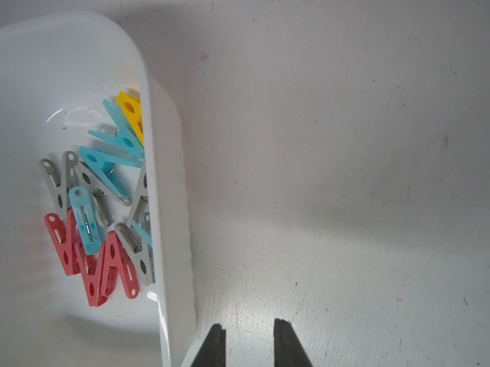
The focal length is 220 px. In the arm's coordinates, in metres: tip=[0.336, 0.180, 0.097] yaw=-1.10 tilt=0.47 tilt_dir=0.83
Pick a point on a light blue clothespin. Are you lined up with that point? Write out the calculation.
Light blue clothespin: at (79, 195)
Where the gripper would land: (249, 267)
Error right in the image ≈ -0.137 m
Error up in the image ≈ 0.053 m
Image right, in the arm's axes = (cos(yaw), sin(yaw)) = (cos(-1.10), sin(-1.10)) = (0.454, -0.891)
Image up, in the arm's axes = (-sin(yaw), cos(yaw)) = (0.891, 0.454)
Move = error right × image right + error up × image up = -0.137 × (0.454, -0.891) + 0.053 × (0.891, 0.454) = (-0.015, 0.146) m
Goal = tip + move = (0.336, 0.180) + (-0.015, 0.146) = (0.321, 0.326) m
Length of the move = √((-0.015)² + 0.146²) = 0.147 m
Lined up (within 0.02 m)? 0.147 ≥ 0.02, so no
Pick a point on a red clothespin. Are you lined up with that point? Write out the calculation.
Red clothespin: at (68, 236)
Where the gripper would land: (249, 267)
Error right in the image ≈ -0.154 m
Error up in the image ≈ 0.020 m
Image right, in the arm's axes = (cos(yaw), sin(yaw)) = (cos(-1.10), sin(-1.10)) = (0.454, -0.891)
Image up, in the arm's axes = (-sin(yaw), cos(yaw)) = (0.891, 0.454)
Move = error right × image right + error up × image up = -0.154 × (0.454, -0.891) + 0.020 × (0.891, 0.454) = (-0.052, 0.146) m
Goal = tip + move = (0.336, 0.180) + (-0.052, 0.146) = (0.284, 0.326) m
Length of the move = √((-0.052)² + 0.146²) = 0.155 m
Lined up (within 0.02 m)? 0.155 ≥ 0.02, so no
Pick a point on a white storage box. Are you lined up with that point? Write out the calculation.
White storage box: at (24, 82)
Where the gripper would land: (249, 267)
Error right in the image ≈ -0.171 m
Error up in the image ≈ 0.133 m
Image right, in the arm's axes = (cos(yaw), sin(yaw)) = (cos(-1.10), sin(-1.10)) = (0.454, -0.891)
Image up, in the arm's axes = (-sin(yaw), cos(yaw)) = (0.891, 0.454)
Move = error right × image right + error up × image up = -0.171 × (0.454, -0.891) + 0.133 × (0.891, 0.454) = (0.041, 0.213) m
Goal = tip + move = (0.336, 0.180) + (0.041, 0.213) = (0.377, 0.393) m
Length of the move = √(0.041² + 0.213²) = 0.217 m
Lined up (within 0.02 m)? 0.217 ≥ 0.02, so no
